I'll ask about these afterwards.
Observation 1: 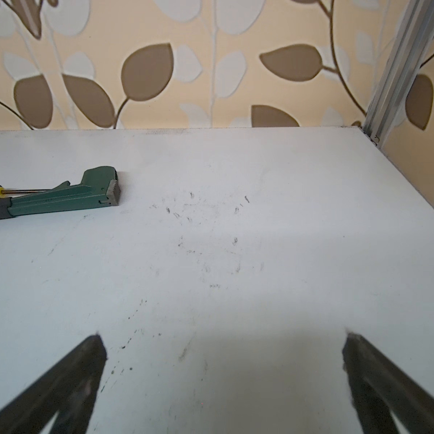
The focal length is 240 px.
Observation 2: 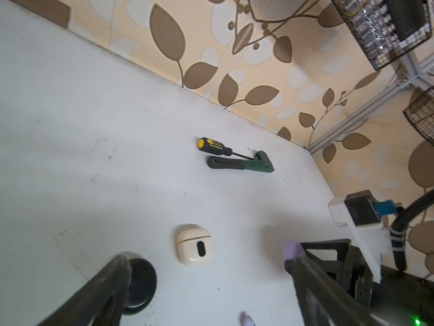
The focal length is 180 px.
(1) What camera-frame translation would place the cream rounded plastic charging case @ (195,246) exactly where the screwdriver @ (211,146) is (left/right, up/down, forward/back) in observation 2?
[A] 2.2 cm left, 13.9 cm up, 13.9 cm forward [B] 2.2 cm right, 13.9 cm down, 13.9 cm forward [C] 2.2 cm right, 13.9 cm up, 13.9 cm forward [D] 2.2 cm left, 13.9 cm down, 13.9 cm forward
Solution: C
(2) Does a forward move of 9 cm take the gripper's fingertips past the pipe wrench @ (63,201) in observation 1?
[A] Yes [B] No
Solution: B
